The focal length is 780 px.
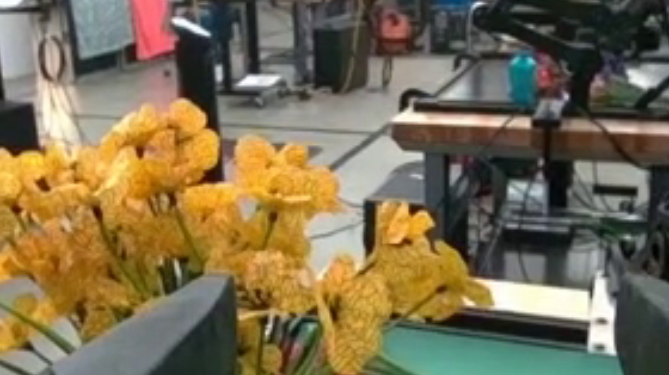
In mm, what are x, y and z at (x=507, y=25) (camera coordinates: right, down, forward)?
(412, -385, 1816)

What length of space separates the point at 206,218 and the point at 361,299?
86 mm

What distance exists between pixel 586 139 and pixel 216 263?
1.56 metres

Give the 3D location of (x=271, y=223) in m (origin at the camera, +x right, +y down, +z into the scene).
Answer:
(-0.021, 0.012, 0.266)

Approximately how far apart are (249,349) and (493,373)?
461 millimetres

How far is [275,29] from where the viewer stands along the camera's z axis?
558.3cm

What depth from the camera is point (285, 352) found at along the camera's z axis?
289 millimetres

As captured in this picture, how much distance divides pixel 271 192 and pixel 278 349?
0.06 m

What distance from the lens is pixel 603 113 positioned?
5.803 ft

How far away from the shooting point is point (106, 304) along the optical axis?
27.3 cm

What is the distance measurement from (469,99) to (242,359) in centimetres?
177.8

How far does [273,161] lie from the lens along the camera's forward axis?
10.67 inches

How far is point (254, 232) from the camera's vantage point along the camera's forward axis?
0.890 feet

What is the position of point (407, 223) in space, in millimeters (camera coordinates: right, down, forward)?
(27, 13, 286)

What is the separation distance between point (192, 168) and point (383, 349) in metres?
0.48

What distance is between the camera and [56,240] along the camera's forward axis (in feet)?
0.91

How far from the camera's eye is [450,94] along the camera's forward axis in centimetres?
205.0

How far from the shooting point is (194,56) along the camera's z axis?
2.94 metres
